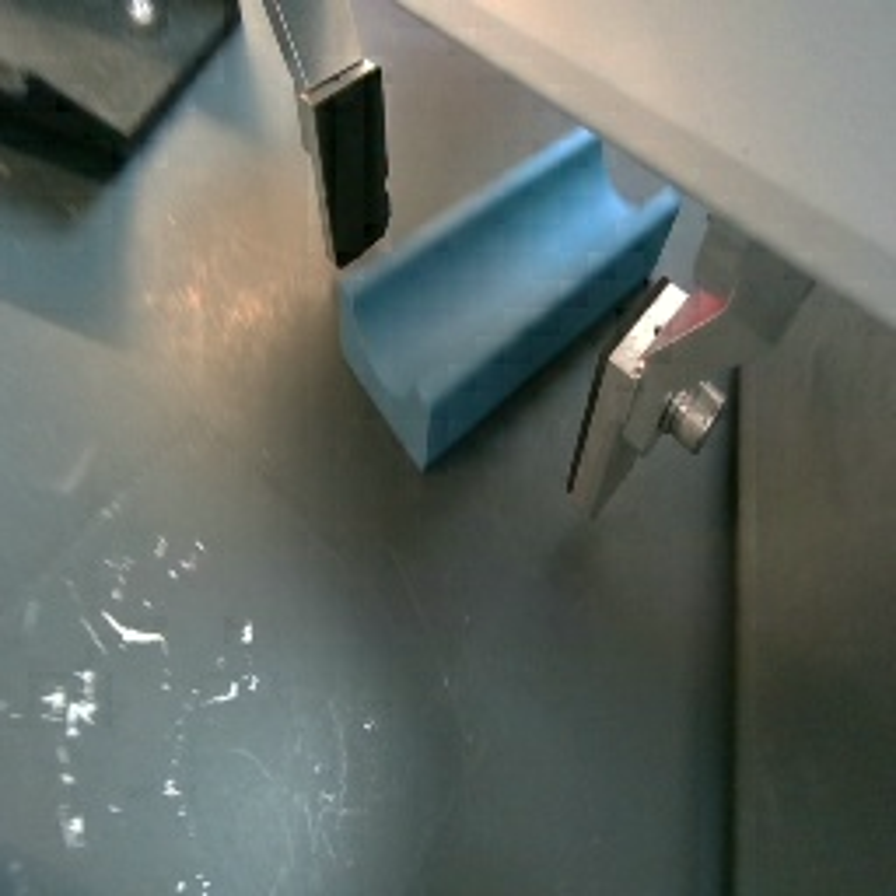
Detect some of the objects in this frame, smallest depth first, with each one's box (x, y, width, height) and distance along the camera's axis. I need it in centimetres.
- blue grooved block: [340, 130, 339, 339], 14.7 cm
- black metal plate: [0, 0, 238, 168], 19.1 cm

